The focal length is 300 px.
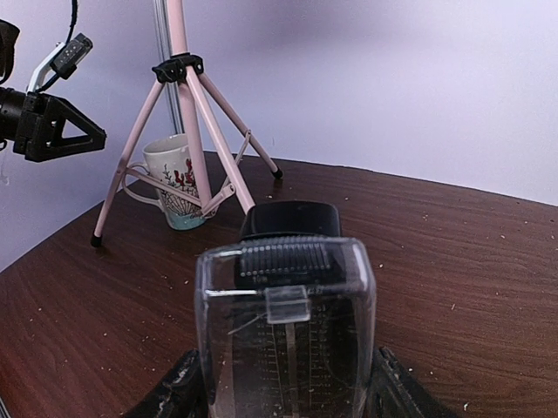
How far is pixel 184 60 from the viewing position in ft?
0.98

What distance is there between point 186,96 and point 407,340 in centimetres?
37.4

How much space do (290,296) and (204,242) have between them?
1.274 feet

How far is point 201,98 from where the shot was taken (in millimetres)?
304

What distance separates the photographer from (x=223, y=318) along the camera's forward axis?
6.6 centimetres

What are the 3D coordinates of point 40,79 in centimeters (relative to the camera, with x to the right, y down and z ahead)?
(-26.5, -13.9, 22.7)

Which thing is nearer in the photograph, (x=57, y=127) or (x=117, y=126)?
(x=57, y=127)

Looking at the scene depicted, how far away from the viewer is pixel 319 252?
0.226 ft

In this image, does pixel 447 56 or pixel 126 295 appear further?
pixel 447 56

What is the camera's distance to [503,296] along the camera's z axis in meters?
0.28

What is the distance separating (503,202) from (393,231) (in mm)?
267

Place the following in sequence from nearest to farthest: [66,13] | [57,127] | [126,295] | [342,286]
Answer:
1. [342,286]
2. [57,127]
3. [126,295]
4. [66,13]

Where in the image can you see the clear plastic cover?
[287, 340]

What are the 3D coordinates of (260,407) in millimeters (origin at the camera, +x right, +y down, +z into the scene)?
(-6, 56, 69)

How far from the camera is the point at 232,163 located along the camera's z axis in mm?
301

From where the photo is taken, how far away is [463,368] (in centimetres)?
22.0

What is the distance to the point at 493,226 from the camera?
0.40 m

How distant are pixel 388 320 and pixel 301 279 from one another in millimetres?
268
